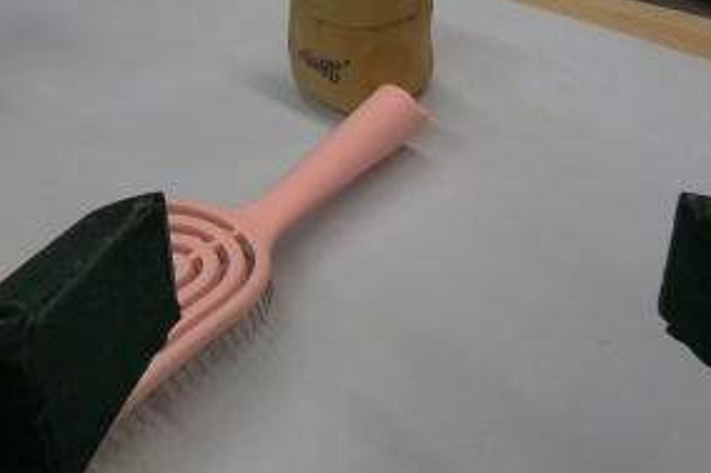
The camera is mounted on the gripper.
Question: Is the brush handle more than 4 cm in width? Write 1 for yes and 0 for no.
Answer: 0

